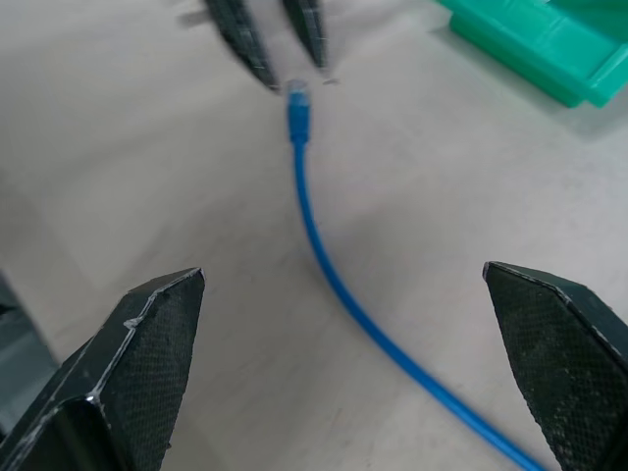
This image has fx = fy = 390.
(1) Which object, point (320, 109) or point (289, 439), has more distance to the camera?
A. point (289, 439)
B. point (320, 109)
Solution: B
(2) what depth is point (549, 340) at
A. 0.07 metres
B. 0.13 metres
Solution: A
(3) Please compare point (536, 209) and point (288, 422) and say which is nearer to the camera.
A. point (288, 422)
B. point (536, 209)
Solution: A
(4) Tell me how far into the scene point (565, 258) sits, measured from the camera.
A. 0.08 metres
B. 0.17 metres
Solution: B
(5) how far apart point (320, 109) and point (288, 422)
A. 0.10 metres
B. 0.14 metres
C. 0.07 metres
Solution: B
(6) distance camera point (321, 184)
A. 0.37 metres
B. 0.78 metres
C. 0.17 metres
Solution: C
